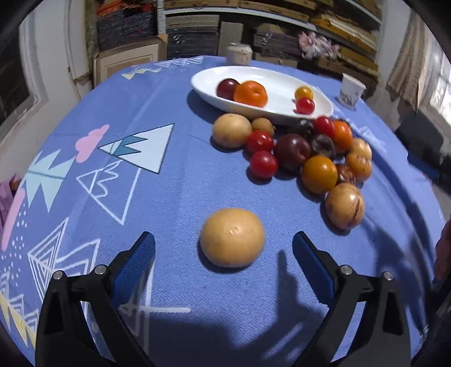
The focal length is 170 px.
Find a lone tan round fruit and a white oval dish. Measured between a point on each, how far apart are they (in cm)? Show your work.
Lone tan round fruit: at (232, 238), depth: about 10.2 cm
White oval dish: at (203, 82), depth: about 27.4 cm
Gap in the image plane: about 22.4 cm
Depth gap = 27.4 - 10.2 = 17.2 cm
Total distance = sqrt(gap in the image plane^2 + depth gap^2) = sqrt(22.4^2 + 17.2^2) = 28.2 cm
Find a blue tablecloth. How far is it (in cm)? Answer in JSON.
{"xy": [169, 183], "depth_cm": 16.0}
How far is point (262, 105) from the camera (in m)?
0.21
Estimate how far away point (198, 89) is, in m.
0.21
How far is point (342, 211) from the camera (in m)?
0.12
